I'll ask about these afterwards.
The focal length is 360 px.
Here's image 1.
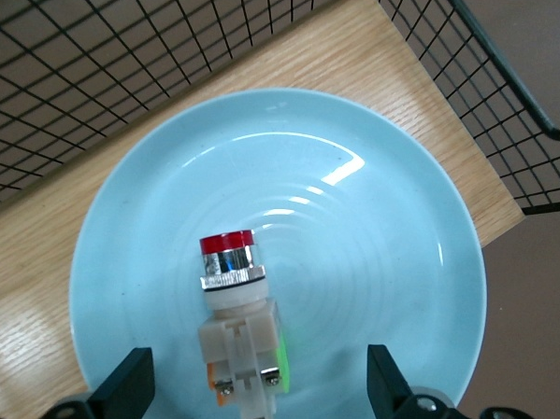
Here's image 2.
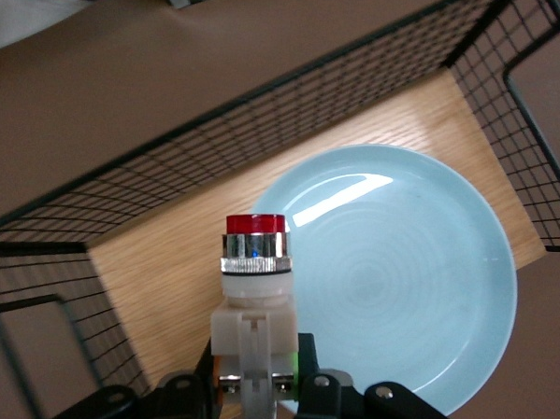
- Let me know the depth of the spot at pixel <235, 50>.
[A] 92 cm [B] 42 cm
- [B]
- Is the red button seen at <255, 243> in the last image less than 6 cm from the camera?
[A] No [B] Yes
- [A]
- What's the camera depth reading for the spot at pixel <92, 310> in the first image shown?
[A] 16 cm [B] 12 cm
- [A]
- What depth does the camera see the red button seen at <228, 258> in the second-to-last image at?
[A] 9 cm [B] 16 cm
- [B]
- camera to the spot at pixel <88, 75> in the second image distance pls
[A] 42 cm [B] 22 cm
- [A]
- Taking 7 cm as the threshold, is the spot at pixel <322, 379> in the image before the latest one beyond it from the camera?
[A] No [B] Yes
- [B]
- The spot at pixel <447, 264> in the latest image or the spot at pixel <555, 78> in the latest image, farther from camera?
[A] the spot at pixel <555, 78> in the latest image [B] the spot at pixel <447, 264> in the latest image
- [A]
